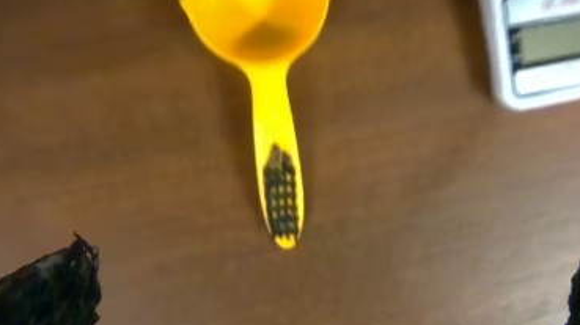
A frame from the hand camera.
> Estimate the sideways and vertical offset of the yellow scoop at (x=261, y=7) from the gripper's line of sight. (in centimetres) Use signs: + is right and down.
[-4.1, -0.2]
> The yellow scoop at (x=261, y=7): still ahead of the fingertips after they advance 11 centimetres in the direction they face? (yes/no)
yes
